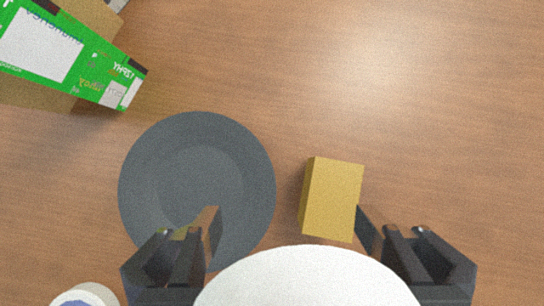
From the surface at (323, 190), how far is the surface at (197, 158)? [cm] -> approx. 16.9 cm
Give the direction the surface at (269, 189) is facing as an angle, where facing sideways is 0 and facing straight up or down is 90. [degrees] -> approx. 71°
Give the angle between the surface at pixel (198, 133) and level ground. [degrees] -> approx. 20°
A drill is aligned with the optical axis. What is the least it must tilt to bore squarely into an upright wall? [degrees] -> approx. 86°
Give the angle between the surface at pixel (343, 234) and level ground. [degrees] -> approx. 0°
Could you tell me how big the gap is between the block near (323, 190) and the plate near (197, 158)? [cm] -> approx. 3.1 cm
